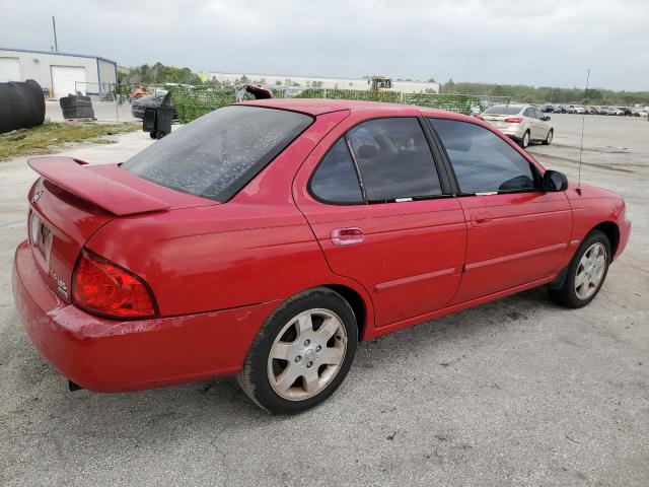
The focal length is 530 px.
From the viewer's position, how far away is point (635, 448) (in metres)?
2.58

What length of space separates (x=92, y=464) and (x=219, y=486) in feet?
1.90

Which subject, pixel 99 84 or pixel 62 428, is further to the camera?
pixel 99 84

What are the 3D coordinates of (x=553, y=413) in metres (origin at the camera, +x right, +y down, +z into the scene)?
(1.23, 0.91, 2.85)

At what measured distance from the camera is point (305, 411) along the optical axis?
2.78m

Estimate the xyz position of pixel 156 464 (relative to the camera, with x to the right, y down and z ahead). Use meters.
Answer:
(-0.73, 0.96, 2.33)

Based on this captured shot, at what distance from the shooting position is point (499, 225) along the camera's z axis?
3.39 metres

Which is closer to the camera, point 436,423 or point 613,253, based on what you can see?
point 436,423

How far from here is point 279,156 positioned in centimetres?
259

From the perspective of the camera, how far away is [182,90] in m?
23.6

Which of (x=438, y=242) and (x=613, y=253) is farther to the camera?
(x=613, y=253)

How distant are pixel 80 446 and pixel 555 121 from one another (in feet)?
151

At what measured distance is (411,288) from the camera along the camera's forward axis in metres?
3.02

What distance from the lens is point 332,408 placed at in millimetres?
2820

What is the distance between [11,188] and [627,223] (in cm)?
855

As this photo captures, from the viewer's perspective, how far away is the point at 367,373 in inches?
125

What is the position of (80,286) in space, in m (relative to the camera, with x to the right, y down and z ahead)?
(-0.99, 0.17, 2.15)

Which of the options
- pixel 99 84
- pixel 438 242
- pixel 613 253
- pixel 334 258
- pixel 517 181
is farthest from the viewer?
pixel 99 84

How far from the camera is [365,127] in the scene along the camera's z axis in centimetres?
294

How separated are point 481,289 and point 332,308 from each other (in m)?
1.29

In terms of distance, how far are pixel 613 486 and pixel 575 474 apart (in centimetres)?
15

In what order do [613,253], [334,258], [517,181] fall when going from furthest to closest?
1. [613,253]
2. [517,181]
3. [334,258]

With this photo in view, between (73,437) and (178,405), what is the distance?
51 centimetres
